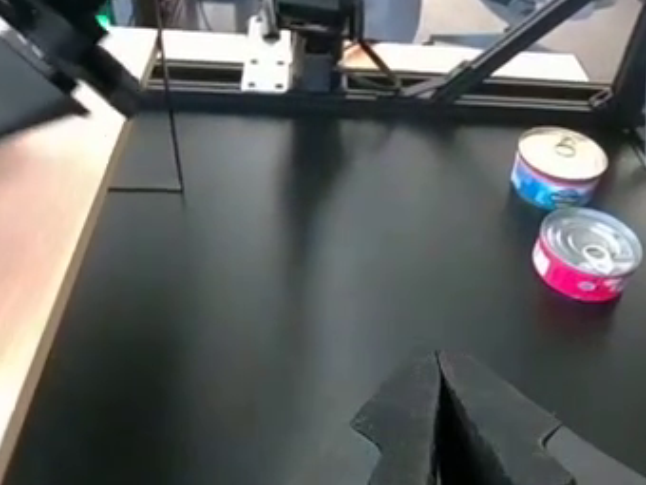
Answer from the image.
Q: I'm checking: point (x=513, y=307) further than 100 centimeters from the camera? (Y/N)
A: N
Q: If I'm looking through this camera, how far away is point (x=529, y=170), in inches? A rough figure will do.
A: The depth is 22 inches.
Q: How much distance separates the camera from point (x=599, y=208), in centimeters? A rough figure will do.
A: That's 58 centimeters.
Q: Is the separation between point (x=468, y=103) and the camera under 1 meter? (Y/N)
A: Y
